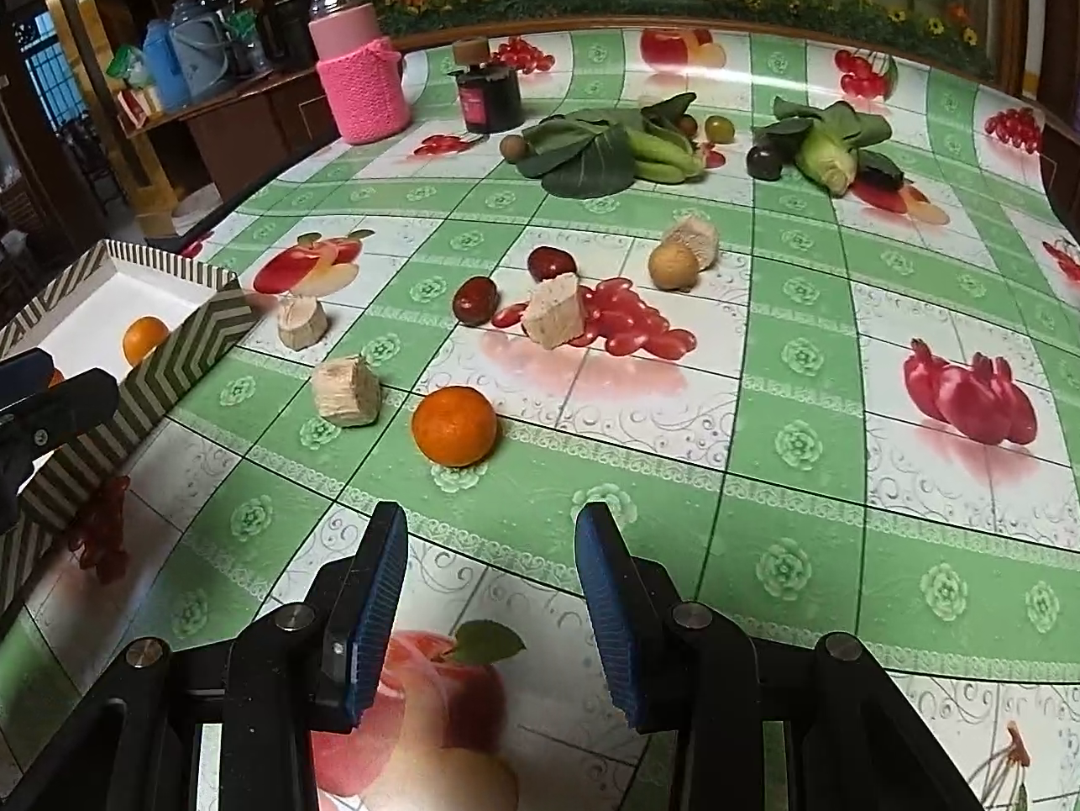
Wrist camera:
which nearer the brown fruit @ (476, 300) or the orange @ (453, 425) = The orange
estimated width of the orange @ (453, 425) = 3 cm
